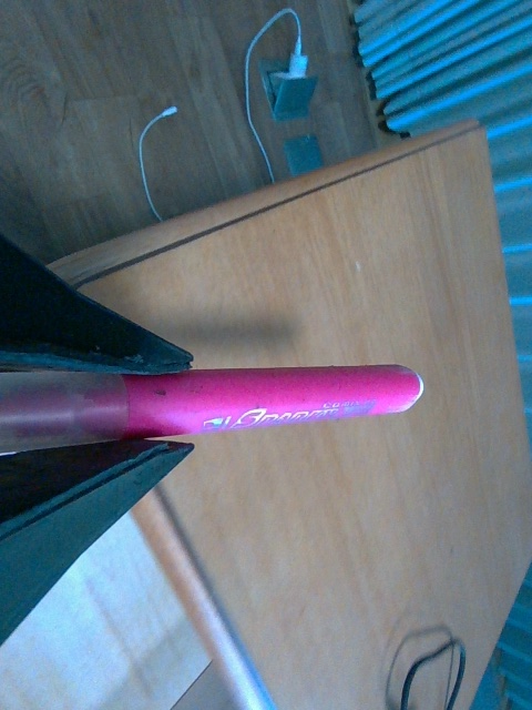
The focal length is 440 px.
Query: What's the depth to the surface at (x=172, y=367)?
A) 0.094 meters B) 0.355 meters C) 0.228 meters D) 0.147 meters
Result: A
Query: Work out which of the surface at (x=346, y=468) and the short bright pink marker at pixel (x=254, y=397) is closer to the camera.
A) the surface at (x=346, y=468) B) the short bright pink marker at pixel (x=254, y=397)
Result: B
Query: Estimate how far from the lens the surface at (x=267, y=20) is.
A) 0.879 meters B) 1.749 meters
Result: A
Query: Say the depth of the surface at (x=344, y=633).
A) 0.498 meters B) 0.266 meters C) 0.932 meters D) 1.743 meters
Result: B
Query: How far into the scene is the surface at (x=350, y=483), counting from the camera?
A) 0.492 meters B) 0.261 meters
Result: B
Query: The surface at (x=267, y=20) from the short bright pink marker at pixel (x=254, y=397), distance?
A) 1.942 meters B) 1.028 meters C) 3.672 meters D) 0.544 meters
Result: B
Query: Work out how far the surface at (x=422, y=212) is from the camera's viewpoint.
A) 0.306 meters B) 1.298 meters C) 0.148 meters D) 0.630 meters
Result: A
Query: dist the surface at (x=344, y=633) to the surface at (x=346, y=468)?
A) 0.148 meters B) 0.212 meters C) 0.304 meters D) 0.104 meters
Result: D
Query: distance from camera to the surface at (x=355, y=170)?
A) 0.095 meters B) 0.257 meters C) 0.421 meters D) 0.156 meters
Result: B
